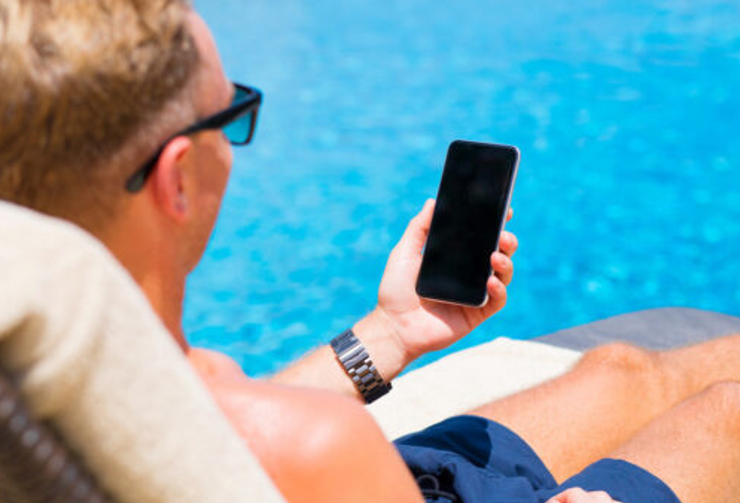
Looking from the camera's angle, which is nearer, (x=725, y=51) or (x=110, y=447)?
(x=110, y=447)

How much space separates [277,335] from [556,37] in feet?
20.6

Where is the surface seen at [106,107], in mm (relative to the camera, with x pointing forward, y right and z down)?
(1146, -274, -150)

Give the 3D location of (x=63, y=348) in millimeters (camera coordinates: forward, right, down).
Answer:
(996, -276, 88)

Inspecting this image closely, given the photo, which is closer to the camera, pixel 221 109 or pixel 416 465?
pixel 221 109

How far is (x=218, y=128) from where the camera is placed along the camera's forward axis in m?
1.25

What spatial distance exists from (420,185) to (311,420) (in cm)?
562

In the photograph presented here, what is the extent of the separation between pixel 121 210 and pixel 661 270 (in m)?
4.81

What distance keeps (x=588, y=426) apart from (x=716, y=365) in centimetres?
49

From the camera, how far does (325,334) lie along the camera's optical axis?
17.0 ft

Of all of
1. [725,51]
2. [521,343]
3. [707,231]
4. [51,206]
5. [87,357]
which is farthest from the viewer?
[725,51]

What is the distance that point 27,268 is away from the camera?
0.97 metres

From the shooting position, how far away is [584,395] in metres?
2.39

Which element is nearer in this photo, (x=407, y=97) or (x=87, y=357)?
(x=87, y=357)

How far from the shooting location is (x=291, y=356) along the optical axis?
4.94 m

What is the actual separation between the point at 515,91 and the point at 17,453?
7.95m

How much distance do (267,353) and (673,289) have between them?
2099 mm

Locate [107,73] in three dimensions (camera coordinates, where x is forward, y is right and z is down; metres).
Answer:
(1.13, -0.27, -0.18)

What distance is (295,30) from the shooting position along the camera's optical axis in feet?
36.9

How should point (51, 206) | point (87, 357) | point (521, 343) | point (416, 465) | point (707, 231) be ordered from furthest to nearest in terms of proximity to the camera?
point (707, 231) → point (521, 343) → point (416, 465) → point (51, 206) → point (87, 357)

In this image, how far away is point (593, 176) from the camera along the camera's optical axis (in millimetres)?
6948

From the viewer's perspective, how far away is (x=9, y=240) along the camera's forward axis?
100cm

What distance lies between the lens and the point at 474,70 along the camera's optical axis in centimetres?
935
